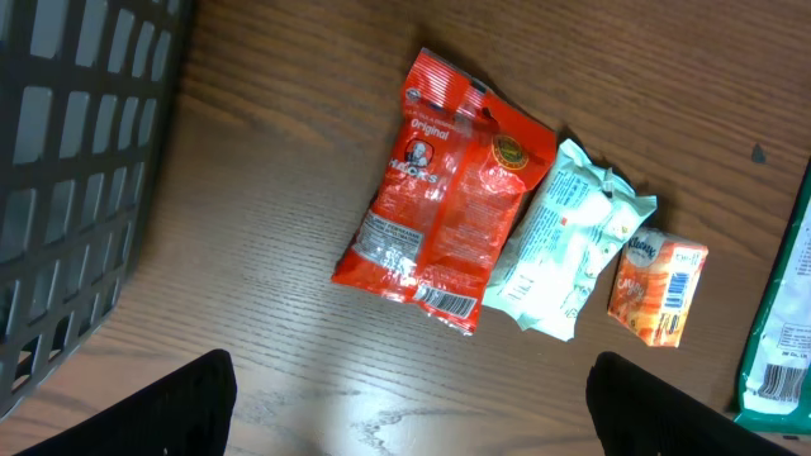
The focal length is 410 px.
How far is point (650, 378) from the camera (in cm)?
7.8
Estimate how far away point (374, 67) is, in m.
0.275
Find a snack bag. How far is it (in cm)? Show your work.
Pixel: (474, 151)
Edge pixels: (409, 301), (490, 91)
Span in pixels = sqrt((490 - 409)^2 + (301 - 91)^2) = 225 px
Actual span: about 15.0 cm
Depth = focal length * actual span / span in pixels = 410 * 15.0 / 225 = 27.3 cm
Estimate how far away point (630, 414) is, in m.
0.079
